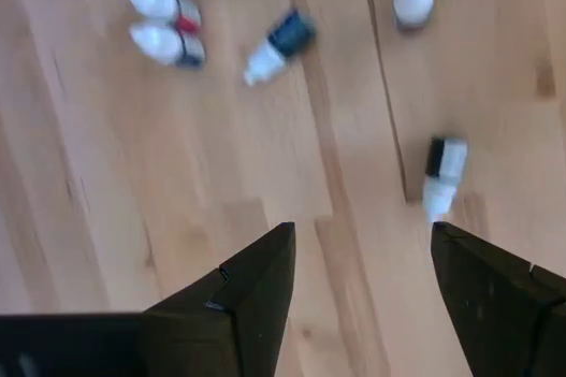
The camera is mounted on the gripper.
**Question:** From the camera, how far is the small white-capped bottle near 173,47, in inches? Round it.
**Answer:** 7 inches or so.

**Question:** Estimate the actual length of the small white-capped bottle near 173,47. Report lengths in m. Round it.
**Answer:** Roughly 0.04 meters at its longest.

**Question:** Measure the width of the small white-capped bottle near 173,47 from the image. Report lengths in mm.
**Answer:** Best guess: 19 millimeters.

